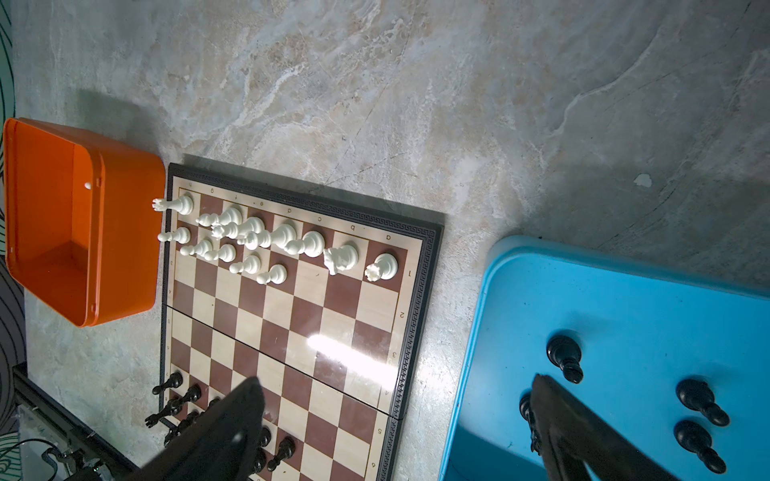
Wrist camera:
### Would a person facing the camera need to reach to their right to get the orange tray at [102, 239]?
yes

### Suppose a sound pulse were emitted from the camera. Which would it hit later, the white pawn at [180, 234] or the small black pawn at [562, 349]?
the white pawn

### Would it be wrong to say the gripper is to the right of the white pawn at [180, 234] in the wrist camera image?
no

### To centre the white pawn at [180, 234], which direction would be counterproductive to pan, right or left?
right

### Because of the orange tray at [102, 239], which side of the frame is the safe lane, right or left?
right

### Measuring the gap starting at the gripper and ending at the small black pawn at [562, 349], which direction would the ruler point, from the camera's view, right or left?
right

